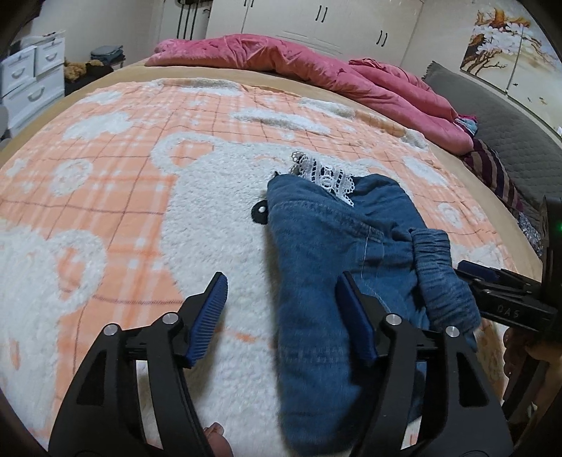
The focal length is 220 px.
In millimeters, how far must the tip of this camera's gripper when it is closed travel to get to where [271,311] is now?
24

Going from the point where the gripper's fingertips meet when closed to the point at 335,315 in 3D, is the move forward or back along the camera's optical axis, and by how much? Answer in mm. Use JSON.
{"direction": "back", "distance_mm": 35}

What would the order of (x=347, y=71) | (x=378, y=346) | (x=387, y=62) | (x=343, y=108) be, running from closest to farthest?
(x=378, y=346) < (x=343, y=108) < (x=347, y=71) < (x=387, y=62)

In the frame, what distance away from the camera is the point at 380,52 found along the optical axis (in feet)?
6.01

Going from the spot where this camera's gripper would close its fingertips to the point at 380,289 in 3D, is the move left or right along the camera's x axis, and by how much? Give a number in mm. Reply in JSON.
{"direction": "right", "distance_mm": 60}

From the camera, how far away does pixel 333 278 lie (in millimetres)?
113

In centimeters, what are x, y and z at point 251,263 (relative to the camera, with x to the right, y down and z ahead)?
(-2.1, 2.9, 15.6)

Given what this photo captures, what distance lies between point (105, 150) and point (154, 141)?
6.9 centimetres

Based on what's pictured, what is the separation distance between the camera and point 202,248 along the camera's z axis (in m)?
0.15

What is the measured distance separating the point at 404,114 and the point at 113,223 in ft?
3.21

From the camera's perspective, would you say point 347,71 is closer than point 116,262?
No

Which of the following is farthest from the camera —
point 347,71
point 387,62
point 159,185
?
point 387,62

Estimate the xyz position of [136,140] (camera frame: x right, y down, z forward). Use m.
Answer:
(-0.186, -0.108, 0.219)

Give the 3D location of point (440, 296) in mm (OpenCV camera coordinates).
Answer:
(100, 45, 103)

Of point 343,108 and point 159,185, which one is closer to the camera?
point 159,185

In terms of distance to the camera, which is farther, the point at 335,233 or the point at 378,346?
the point at 335,233

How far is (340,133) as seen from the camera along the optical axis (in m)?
0.37

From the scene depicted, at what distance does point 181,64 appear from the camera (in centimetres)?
62.9

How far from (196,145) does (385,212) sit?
22.9cm

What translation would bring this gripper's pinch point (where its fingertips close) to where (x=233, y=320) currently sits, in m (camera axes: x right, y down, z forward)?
(-0.029, 0.025, -0.007)

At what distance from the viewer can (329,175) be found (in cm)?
19.5

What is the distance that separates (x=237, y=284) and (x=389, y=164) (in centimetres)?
33.4

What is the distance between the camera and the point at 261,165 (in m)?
0.24

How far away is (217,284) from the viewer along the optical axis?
4.19 inches

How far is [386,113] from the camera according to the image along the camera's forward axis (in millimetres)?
722

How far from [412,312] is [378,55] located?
299.2cm

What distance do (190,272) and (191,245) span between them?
22 millimetres
